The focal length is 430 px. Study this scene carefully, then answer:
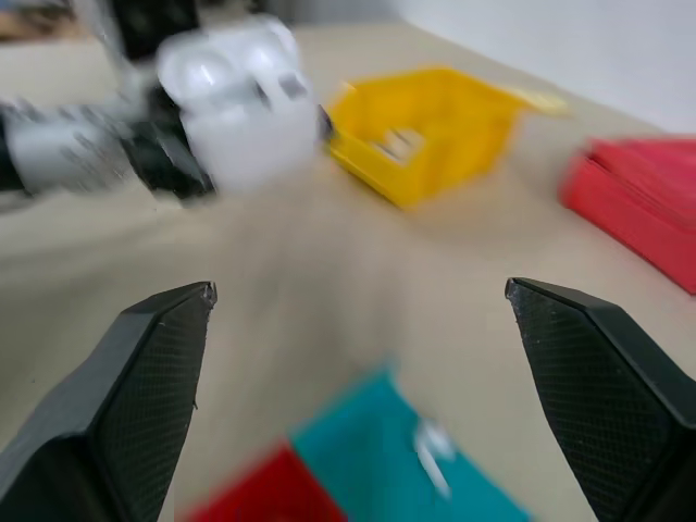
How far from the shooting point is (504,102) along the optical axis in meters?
0.43

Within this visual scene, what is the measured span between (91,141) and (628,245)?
42.6 cm

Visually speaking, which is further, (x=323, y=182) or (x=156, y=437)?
(x=323, y=182)

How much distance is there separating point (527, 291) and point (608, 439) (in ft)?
0.11

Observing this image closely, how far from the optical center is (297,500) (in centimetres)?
18.8

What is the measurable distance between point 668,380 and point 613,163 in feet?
1.30

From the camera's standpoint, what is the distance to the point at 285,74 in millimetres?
169

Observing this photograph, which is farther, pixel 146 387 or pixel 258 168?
pixel 258 168

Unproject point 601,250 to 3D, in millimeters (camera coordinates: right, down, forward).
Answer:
(222, -9, 370)

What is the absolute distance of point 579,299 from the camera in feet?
0.26

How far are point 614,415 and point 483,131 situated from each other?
37.4 centimetres

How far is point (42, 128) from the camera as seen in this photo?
0.840ft

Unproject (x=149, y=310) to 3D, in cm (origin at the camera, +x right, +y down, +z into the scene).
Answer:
(-3.5, 0.9, 7.6)

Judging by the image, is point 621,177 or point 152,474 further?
point 621,177

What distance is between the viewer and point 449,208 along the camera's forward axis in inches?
15.77

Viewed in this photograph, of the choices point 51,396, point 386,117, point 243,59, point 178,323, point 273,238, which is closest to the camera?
point 51,396

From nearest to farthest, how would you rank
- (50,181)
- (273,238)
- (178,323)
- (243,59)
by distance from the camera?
(178,323)
(243,59)
(50,181)
(273,238)

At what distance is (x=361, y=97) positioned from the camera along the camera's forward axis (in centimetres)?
42.5

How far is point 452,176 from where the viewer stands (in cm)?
41.3

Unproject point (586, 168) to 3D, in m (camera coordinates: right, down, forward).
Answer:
(0.229, -0.088, 0.404)

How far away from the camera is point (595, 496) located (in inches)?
2.78

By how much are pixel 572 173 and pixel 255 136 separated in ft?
1.18
